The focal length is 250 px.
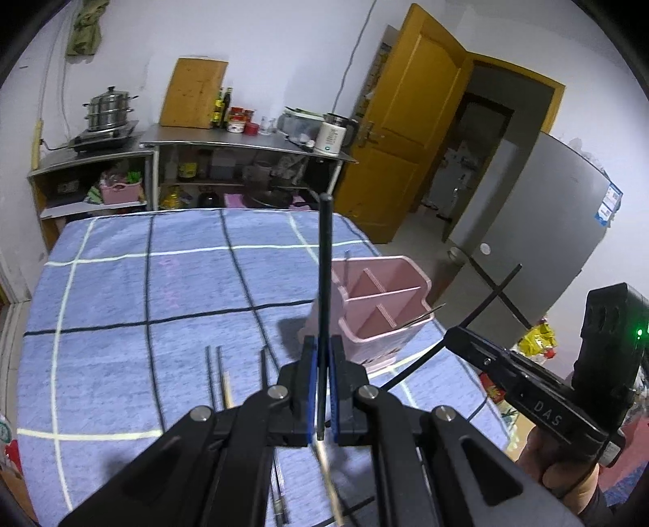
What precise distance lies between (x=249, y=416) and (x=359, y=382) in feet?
0.137

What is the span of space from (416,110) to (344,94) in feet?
1.690

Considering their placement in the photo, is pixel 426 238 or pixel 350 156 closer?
pixel 350 156

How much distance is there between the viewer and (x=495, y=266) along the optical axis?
3.169 feet

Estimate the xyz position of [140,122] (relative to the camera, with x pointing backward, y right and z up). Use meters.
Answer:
(-0.950, -1.054, 0.913)

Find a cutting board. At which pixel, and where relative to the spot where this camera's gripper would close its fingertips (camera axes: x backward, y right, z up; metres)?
(195, 91), offset (-0.839, -0.703, 1.080)

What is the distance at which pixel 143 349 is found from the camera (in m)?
0.253

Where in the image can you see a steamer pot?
(108, 112)

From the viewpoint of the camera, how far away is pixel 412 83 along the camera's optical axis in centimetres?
116.4

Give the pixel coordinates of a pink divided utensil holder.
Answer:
(381, 312)

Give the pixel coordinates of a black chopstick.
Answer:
(325, 276)

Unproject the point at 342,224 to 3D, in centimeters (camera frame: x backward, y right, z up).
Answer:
(-66.1, 6.0, 14.5)

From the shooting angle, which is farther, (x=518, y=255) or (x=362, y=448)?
(x=518, y=255)

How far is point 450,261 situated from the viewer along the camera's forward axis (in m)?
2.554

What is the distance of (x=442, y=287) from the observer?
2.049 m

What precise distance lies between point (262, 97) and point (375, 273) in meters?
1.492

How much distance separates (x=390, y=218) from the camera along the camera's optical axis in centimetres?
204.7

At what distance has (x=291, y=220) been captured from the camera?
0.594m

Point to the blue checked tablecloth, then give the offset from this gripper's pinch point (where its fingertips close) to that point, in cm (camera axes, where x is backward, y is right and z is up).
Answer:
(142,292), offset (-18.2, -27.4, 1.3)

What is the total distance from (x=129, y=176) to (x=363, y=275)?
1172mm

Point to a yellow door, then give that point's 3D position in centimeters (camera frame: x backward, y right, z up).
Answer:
(406, 142), at (-151.8, 61.0, 97.1)

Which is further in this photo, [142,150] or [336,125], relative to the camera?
[336,125]

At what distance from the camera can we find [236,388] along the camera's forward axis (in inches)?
10.59
